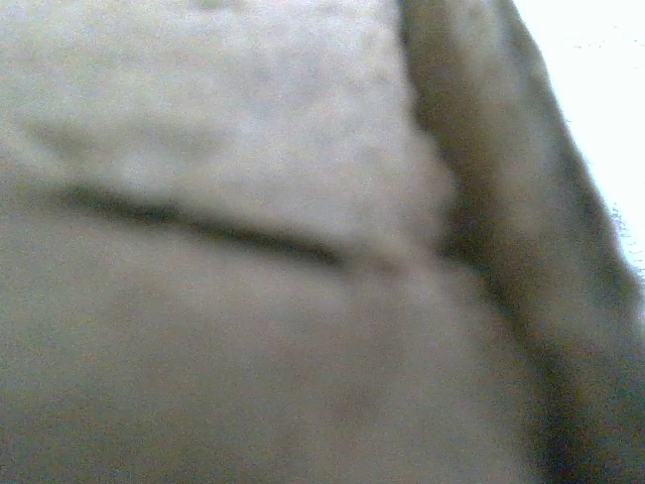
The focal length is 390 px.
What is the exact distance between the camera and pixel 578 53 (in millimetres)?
163

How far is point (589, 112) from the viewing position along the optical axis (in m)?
0.164

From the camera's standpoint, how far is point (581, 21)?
0.532 ft

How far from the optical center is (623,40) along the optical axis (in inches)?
6.47

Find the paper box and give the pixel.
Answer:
[252,332]

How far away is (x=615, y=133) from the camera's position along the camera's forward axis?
6.50 inches

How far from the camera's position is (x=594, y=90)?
0.164m
